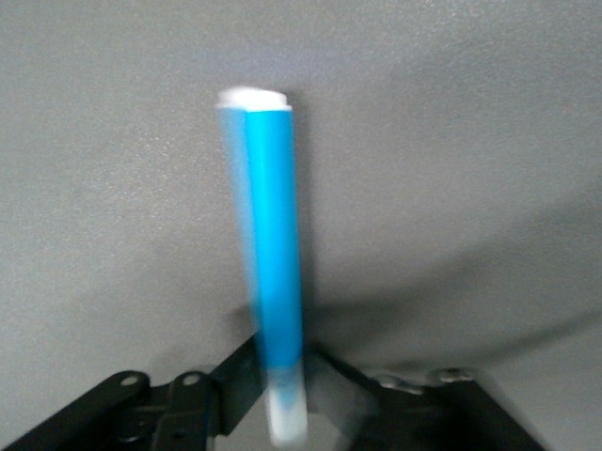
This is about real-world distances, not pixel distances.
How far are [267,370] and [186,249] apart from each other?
0.058 metres

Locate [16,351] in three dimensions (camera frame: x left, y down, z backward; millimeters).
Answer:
(142, 62, -179)

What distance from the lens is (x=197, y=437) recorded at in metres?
0.084

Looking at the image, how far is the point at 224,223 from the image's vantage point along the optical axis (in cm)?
14.3

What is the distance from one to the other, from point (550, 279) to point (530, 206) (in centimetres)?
2.9

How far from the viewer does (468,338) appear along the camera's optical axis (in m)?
0.140

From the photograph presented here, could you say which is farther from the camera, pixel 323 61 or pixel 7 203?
pixel 7 203

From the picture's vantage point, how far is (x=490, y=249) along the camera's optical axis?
13.0 cm

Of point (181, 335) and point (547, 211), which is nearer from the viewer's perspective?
point (547, 211)

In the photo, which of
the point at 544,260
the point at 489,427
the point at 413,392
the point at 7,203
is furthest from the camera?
the point at 7,203

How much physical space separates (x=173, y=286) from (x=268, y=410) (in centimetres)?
7.1

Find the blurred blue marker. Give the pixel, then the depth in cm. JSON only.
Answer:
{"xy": [274, 272], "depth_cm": 12.4}

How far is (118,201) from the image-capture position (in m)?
0.148

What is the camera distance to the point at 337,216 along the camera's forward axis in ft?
0.446

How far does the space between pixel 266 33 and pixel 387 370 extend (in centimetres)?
13.6

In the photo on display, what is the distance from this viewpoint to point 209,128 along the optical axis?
0.442ft

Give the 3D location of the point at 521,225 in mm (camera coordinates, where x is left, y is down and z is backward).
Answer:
(-76, 0, -127)

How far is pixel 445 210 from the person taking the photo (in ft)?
0.424
